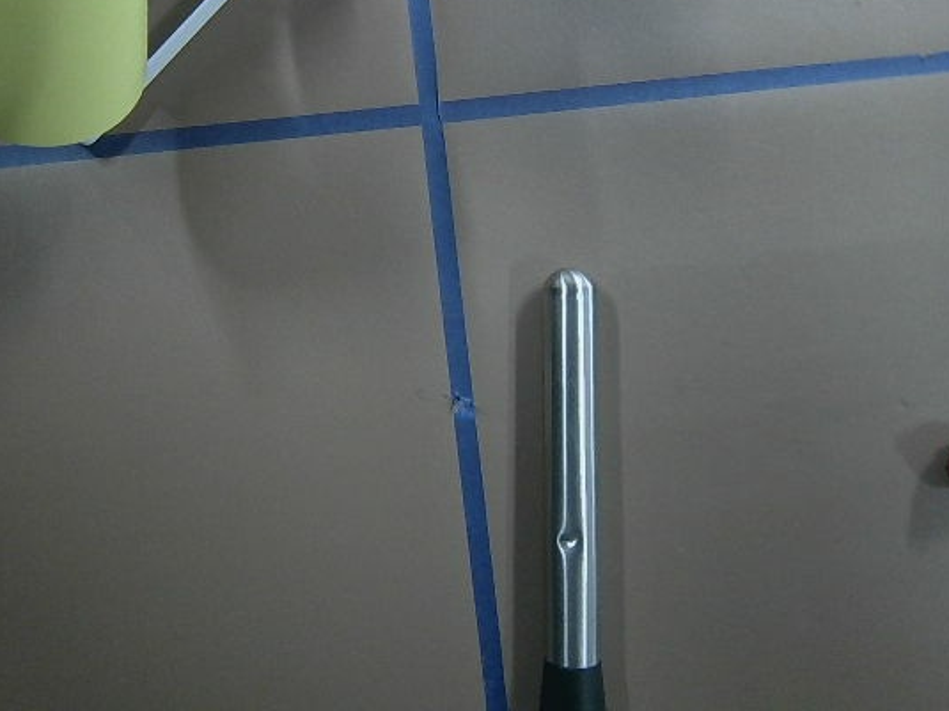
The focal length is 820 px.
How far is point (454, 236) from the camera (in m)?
0.38
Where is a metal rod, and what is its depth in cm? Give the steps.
Position in the image: (572, 390)
Edges: (570, 270), (573, 667)
Apparent size = √((573 − 570)² + (667 − 270)²) = 397 px
Real size ≈ 17.3 cm
Depth = focal length × real size / apparent size = 820 × 17.3 / 397 = 35.7 cm
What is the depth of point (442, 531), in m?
0.38
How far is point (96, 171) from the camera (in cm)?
36.9
